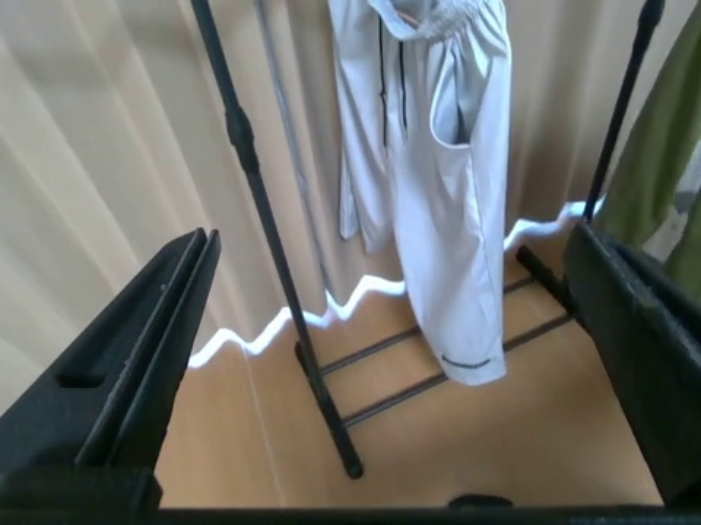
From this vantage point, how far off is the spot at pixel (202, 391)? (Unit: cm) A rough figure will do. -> 132 centimetres
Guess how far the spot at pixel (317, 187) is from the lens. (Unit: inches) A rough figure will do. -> 42 inches
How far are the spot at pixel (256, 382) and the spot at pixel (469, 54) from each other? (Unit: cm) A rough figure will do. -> 105 centimetres
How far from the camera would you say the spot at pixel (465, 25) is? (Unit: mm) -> 514 millimetres
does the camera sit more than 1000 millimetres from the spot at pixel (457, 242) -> no
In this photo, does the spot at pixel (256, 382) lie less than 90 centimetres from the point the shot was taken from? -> no
